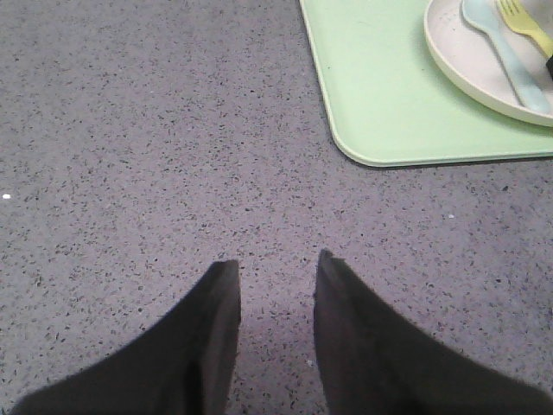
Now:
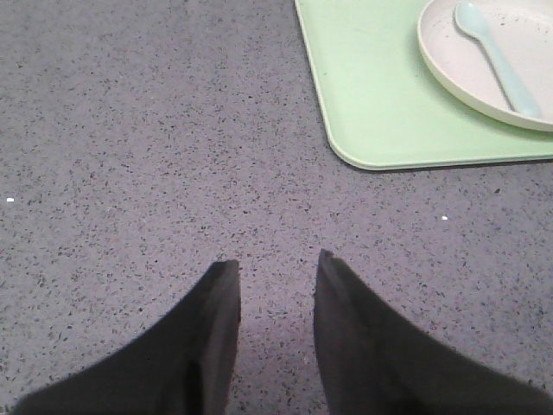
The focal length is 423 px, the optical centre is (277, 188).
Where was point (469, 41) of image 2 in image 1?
[476, 35]
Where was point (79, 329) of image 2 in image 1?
[77, 330]
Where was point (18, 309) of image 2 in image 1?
[15, 309]
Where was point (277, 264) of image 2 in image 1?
[280, 263]
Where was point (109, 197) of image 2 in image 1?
[108, 194]
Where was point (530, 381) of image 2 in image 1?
[540, 384]
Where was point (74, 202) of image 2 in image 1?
[72, 199]
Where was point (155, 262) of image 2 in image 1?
[155, 261]
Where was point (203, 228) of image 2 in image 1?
[204, 226]
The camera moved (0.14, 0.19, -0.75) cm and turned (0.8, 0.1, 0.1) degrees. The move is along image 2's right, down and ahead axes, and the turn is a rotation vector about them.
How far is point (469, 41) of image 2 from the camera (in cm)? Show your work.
Same point in image 1: (476, 35)
Lens distortion: small
Corrected for the turn = (476, 35) rotated by (-0.8, -0.1, -0.1) degrees = (474, 41)
Shift in x = 474 - 469 = 5 px, too small to triangulate
Depth by eye ≈ 42.3 cm
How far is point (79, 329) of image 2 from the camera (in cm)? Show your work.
Same point in image 1: (77, 330)
Lens distortion: small
Corrected for the turn = (77, 330) rotated by (-0.8, -0.1, -0.1) degrees = (75, 337)
Shift in y = 337 - 329 = 8 px, too small to triangulate
Depth by eye ≈ 25.1 cm
